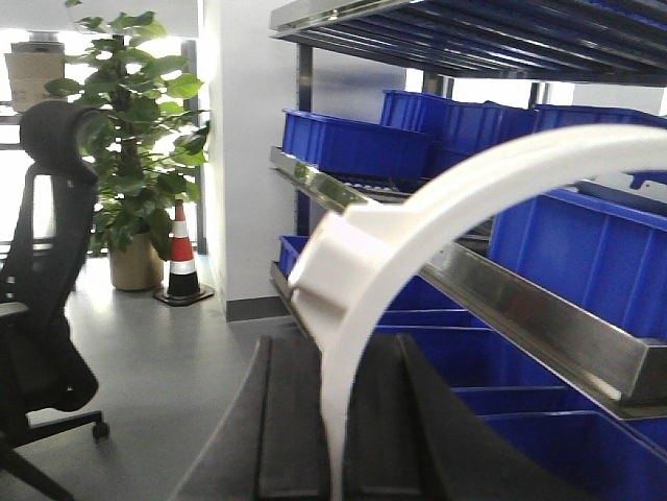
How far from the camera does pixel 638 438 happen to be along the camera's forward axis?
1.142m

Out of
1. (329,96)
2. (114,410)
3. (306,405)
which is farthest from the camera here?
(329,96)

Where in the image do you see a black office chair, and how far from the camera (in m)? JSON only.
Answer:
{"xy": [47, 262], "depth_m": 1.431}

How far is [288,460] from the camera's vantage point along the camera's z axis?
0.076 m

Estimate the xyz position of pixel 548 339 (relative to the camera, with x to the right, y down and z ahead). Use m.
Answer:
(0.314, 0.151, 0.755)

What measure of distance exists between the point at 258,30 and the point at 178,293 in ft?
4.847

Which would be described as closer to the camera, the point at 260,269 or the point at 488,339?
the point at 488,339

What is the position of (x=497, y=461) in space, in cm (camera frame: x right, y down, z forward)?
(2.3, 3.2, 7.3)

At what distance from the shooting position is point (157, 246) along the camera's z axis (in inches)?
107.42

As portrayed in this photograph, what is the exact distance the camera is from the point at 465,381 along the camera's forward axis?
169.0 cm

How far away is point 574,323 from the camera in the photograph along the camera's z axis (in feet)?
2.348

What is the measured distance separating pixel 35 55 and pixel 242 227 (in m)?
1.364

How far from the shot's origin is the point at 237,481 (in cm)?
7.1

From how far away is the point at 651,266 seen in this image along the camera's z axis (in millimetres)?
648

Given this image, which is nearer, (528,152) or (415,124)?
(528,152)

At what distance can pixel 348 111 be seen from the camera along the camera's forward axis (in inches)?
98.28

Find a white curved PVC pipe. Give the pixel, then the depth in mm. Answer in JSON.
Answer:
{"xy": [448, 192], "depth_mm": 96}

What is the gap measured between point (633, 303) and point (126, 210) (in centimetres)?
237.0

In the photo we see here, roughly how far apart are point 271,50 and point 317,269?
2419mm
